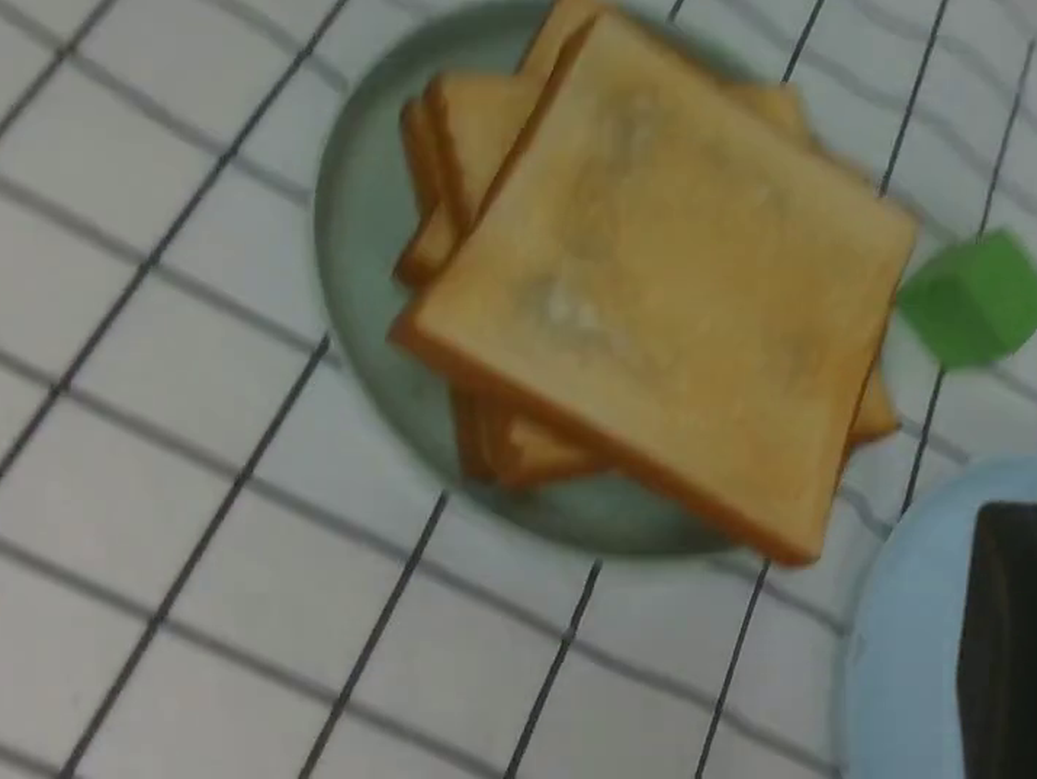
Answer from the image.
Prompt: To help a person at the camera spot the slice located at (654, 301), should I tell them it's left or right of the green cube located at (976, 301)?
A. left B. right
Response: A. left

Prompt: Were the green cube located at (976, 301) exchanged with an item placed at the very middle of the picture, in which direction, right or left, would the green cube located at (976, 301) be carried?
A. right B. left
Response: B. left

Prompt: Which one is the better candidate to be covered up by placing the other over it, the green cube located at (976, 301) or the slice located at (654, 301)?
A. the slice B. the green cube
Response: B. the green cube

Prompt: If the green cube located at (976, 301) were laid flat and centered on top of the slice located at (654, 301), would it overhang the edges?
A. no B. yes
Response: A. no

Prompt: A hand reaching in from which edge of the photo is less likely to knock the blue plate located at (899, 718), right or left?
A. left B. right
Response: A. left

